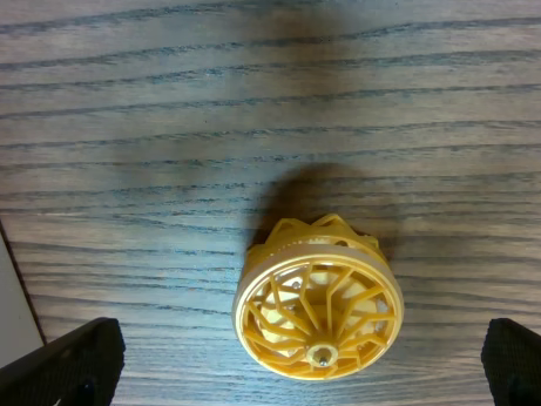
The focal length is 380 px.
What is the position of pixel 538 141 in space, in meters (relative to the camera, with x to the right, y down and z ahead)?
(0.083, -0.019, 0.112)

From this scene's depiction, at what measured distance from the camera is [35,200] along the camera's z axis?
126 millimetres

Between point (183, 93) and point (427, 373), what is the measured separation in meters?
0.14

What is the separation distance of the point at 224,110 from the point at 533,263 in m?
0.12

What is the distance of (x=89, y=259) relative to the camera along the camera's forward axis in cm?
13.5

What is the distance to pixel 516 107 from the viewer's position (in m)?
0.11

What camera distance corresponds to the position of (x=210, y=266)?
0.14 metres

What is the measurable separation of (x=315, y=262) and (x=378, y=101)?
0.165 ft

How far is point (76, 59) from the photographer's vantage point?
108 millimetres

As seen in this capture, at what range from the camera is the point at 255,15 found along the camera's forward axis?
101mm

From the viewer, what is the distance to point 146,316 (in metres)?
0.14

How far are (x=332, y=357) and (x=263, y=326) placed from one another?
0.02 m

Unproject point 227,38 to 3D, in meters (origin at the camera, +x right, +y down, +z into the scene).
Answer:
(-0.012, -0.045, 0.104)

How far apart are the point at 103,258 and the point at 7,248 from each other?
3.2 cm

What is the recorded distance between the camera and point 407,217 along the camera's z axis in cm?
12.5

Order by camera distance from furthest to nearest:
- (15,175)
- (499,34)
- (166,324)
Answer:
(166,324)
(15,175)
(499,34)

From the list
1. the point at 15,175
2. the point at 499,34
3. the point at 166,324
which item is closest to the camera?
the point at 499,34

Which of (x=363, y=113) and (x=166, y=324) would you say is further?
(x=166, y=324)

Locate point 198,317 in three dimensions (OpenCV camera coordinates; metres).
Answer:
(-0.027, 0.043, 0.145)

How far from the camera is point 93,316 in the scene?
0.479ft

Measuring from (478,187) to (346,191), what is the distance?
1.70 inches

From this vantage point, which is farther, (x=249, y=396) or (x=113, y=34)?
(x=249, y=396)
